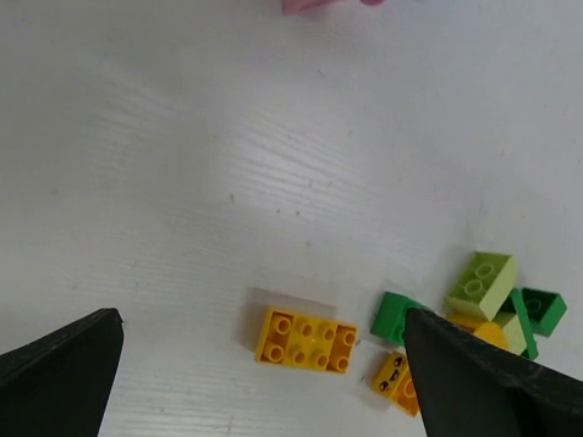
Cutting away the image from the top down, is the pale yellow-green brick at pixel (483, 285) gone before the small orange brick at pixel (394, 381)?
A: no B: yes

B

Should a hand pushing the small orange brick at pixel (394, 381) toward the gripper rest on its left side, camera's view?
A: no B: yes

A

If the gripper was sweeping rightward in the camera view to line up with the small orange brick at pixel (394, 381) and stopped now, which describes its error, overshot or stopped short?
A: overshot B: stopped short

B

